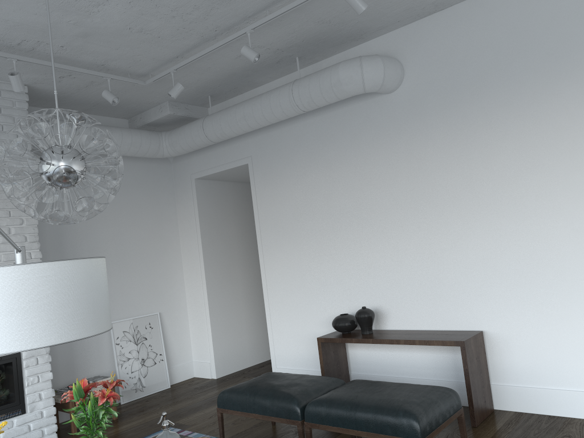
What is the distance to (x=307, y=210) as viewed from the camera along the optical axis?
201 inches

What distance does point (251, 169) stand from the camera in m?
5.60

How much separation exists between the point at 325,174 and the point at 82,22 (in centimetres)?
246

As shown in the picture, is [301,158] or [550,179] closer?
[550,179]

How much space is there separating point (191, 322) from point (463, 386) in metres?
3.47

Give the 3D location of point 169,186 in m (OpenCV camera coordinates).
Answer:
(-1.56, -0.42, 6.42)

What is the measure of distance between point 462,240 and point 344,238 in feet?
3.76

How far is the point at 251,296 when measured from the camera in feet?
22.0

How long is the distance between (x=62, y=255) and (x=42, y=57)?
208cm

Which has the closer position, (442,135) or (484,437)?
(484,437)

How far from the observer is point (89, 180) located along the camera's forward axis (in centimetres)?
227

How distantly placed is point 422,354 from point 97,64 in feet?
12.4

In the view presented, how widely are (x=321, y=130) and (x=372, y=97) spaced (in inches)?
24.6

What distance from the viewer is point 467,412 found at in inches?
156

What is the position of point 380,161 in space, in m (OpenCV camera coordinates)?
(0.79, -0.52, 4.55)

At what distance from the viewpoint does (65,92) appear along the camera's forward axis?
496 cm

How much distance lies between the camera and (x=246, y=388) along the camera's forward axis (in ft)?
12.1

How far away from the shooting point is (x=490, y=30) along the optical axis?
3.90 metres

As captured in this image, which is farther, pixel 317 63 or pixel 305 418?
pixel 317 63

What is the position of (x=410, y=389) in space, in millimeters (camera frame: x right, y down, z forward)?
(736, 1063, 3147)

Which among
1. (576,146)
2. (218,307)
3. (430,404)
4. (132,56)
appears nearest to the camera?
(430,404)

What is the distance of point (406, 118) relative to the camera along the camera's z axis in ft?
14.4

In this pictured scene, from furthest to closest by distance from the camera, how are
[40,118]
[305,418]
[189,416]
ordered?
1. [189,416]
2. [305,418]
3. [40,118]
